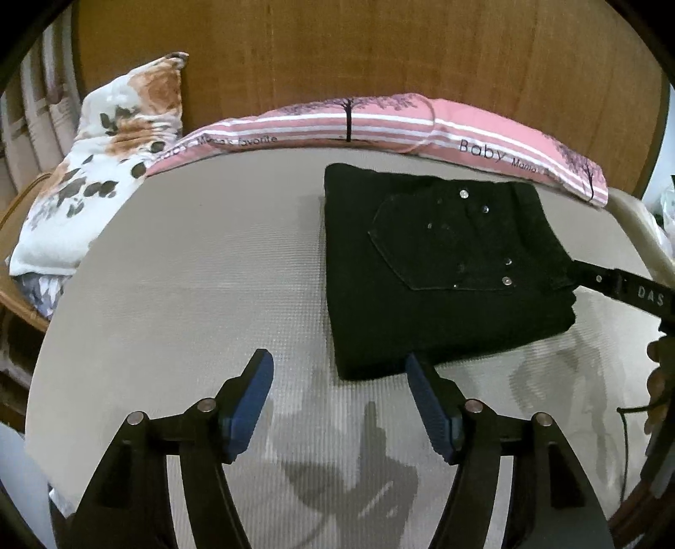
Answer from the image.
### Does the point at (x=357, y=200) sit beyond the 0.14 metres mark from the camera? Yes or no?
Yes.

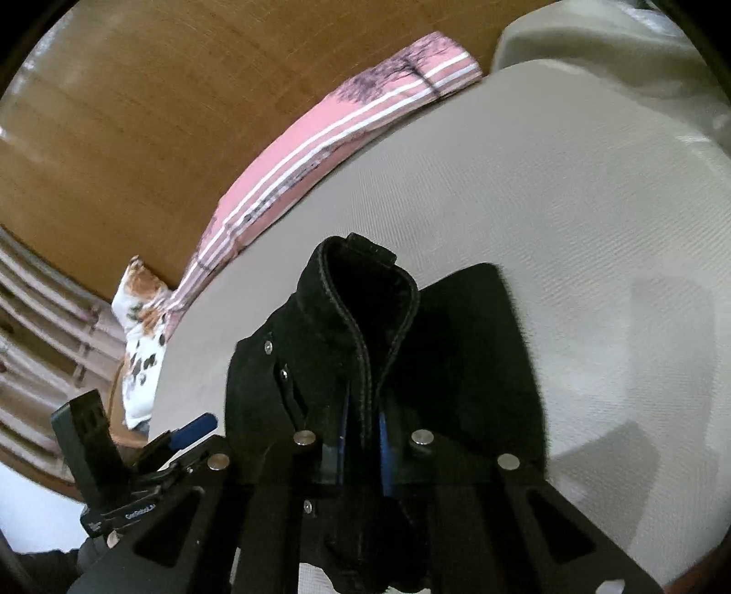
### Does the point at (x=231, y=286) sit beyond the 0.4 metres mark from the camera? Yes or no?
Yes.

